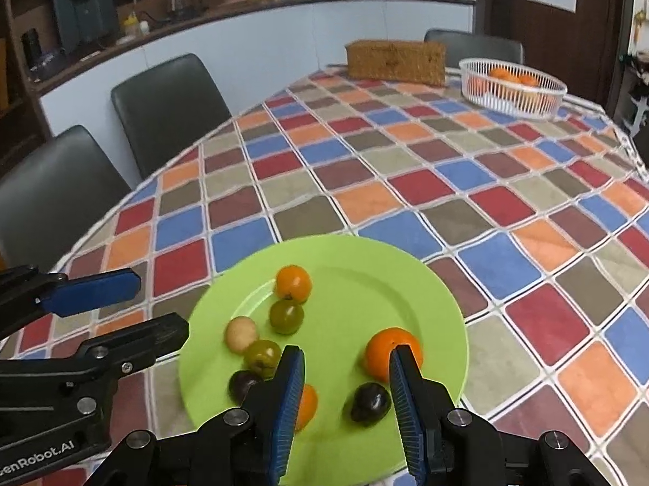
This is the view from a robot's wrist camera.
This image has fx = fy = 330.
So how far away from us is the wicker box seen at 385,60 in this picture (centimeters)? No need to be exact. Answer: 72
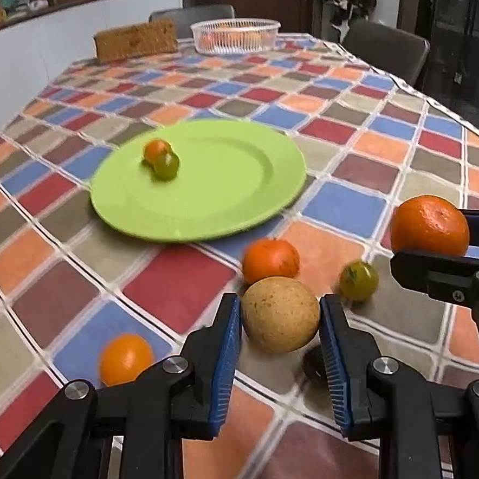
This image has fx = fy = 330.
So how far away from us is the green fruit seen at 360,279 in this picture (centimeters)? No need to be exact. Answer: 22
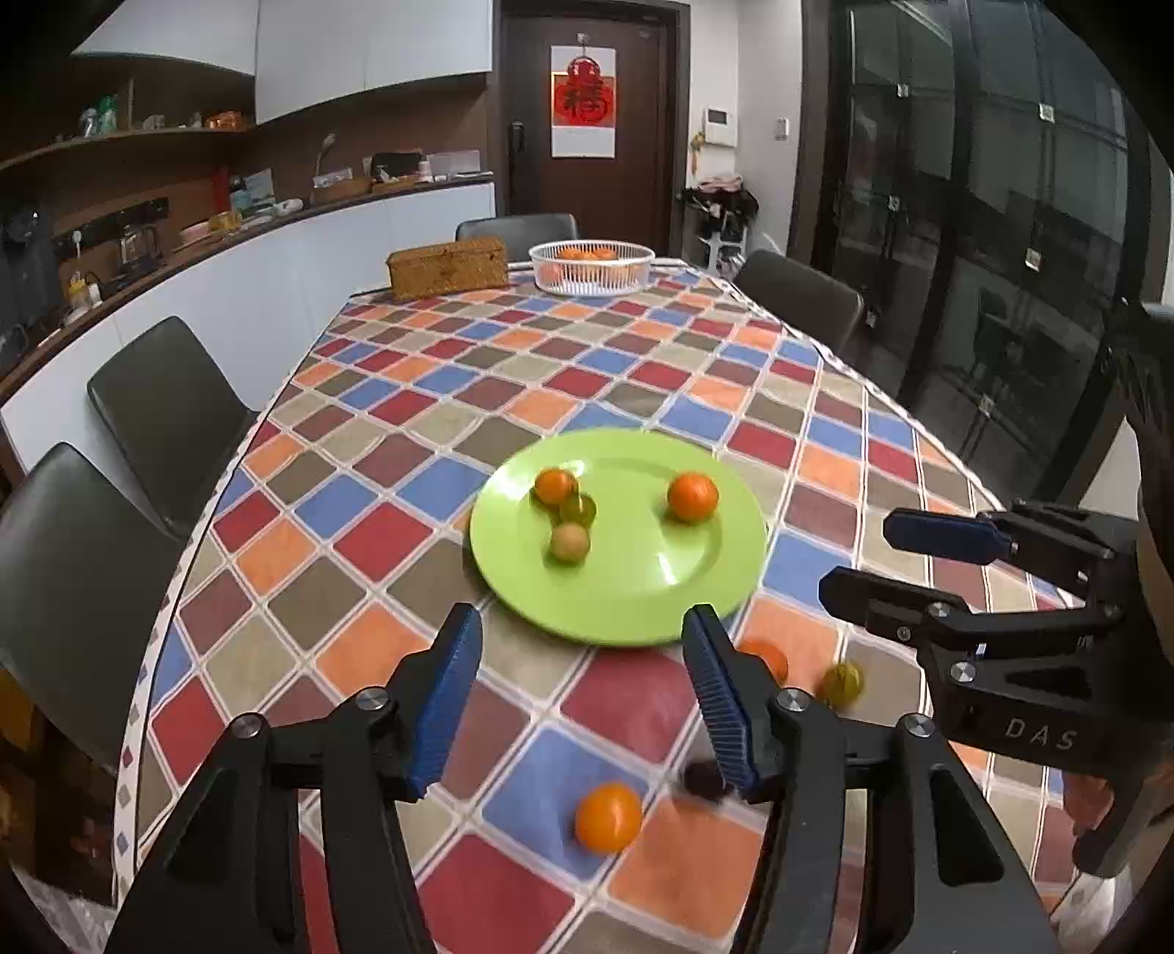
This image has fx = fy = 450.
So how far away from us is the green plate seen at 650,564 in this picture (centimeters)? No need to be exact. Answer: 31
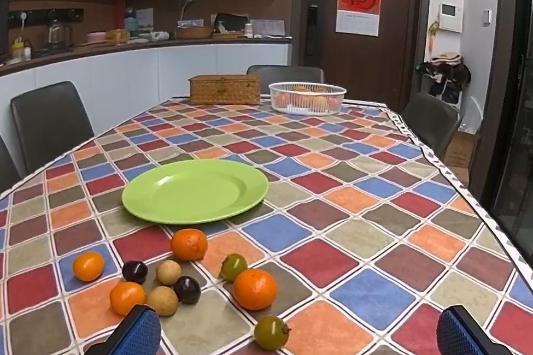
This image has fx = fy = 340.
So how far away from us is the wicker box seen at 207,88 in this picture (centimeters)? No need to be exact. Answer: 111
